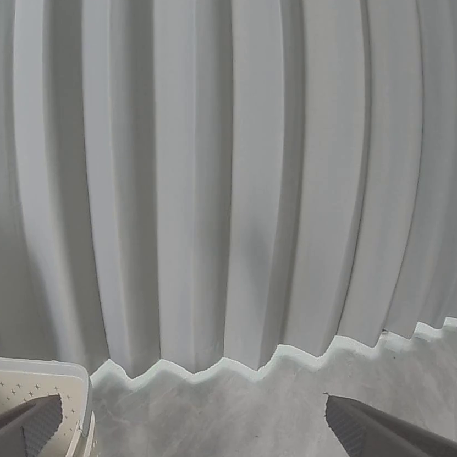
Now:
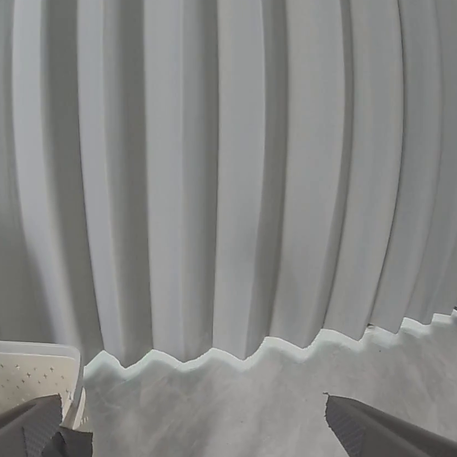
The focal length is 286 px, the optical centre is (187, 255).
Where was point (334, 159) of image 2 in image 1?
[353, 160]
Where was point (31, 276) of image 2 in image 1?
[32, 283]
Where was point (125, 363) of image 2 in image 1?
[132, 374]
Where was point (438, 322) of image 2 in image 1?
[449, 326]
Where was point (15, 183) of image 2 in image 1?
[15, 184]
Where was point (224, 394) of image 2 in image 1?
[237, 406]
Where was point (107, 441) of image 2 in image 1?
out of view
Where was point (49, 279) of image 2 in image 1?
[51, 286]
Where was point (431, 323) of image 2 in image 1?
[443, 327]
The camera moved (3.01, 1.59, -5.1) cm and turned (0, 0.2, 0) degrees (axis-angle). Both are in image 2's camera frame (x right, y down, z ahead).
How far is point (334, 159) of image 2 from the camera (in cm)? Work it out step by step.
Match in image 1: (353, 160)
Lens distortion: too large to triangulate
Depth by eye ≈ 76.7 cm
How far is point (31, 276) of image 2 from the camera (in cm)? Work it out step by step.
Match in image 1: (32, 283)
Lens distortion: too large to triangulate
Depth by eye ≈ 87.4 cm
